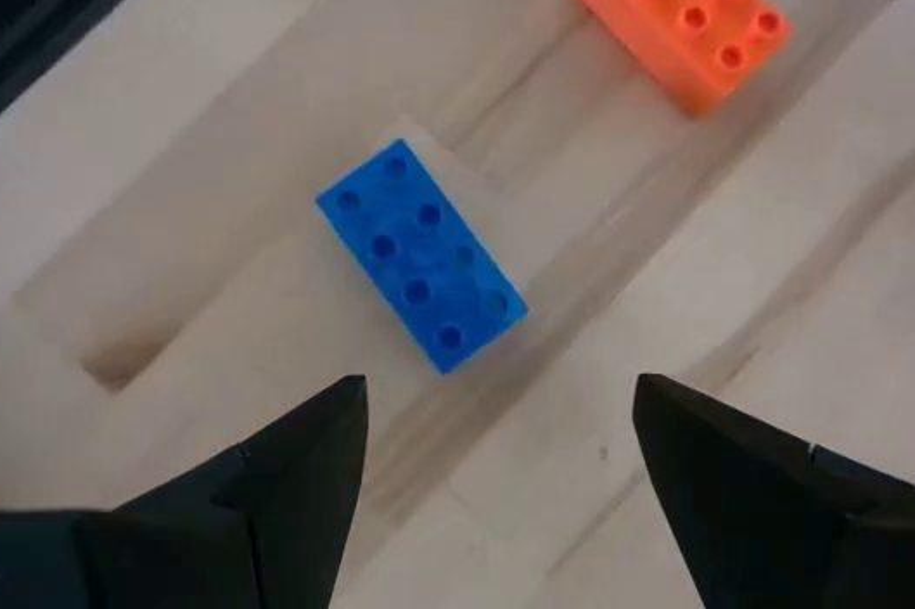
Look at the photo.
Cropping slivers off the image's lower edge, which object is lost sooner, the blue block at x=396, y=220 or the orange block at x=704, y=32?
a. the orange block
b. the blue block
b

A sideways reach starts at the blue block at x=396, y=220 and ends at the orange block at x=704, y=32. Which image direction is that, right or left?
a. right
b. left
a

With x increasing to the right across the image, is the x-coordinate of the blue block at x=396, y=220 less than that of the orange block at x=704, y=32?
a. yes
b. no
a

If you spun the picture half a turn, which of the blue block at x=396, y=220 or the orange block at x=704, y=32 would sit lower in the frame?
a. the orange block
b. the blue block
a

